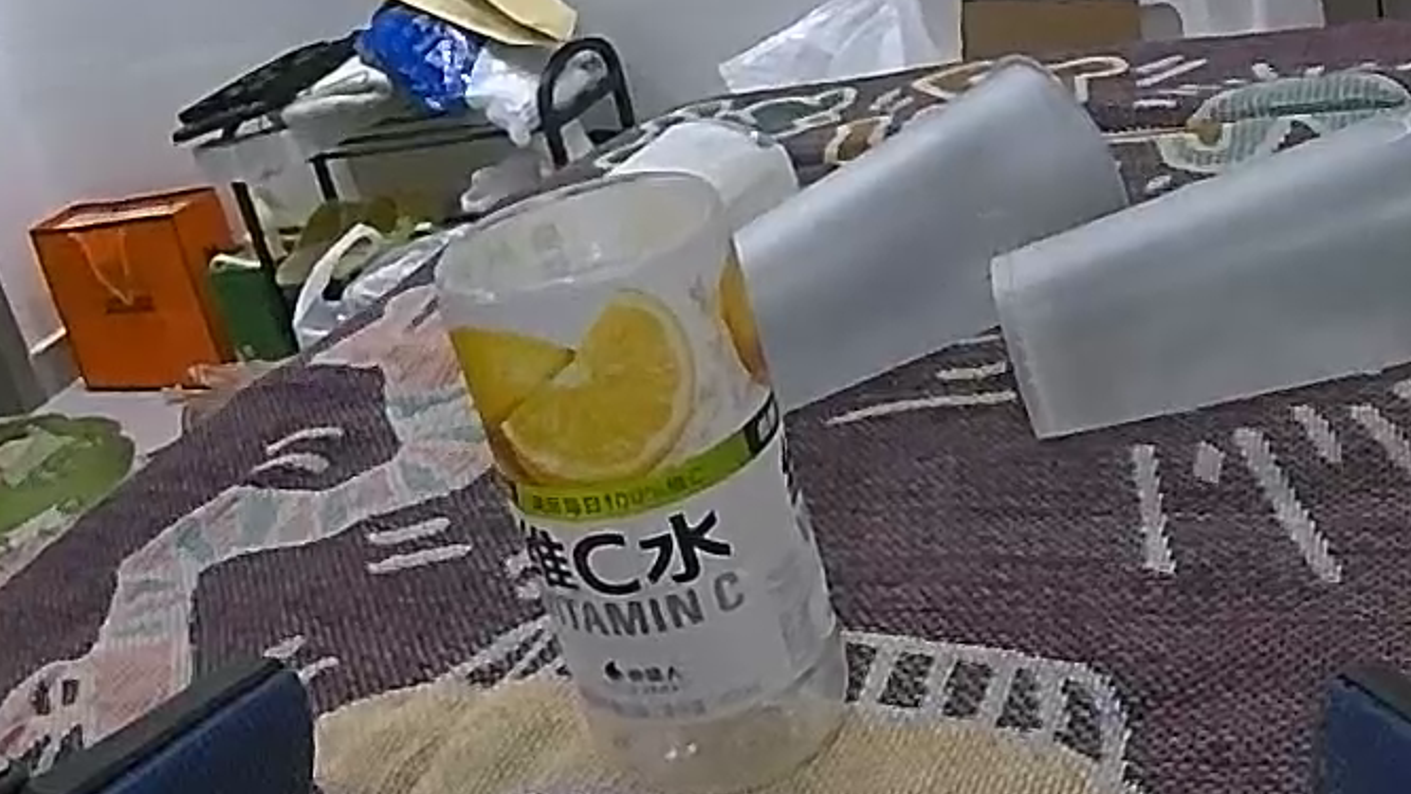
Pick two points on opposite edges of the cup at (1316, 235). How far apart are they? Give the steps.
Actual size ~ 6.6 cm
Edge pixels: (1297, 146), (1346, 376)
Size in the image = sqrt((1346 - 1297)**2 + (376 - 146)**2) = 235 px
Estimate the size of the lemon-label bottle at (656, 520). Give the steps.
Actual size ~ 13.7 cm
Edge pixels: (562, 190), (734, 791)
Size in the image = sqrt((734 - 562)**2 + (791 - 190)**2) = 625 px
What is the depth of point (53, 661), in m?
0.449
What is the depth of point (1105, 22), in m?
1.948
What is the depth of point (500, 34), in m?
2.143
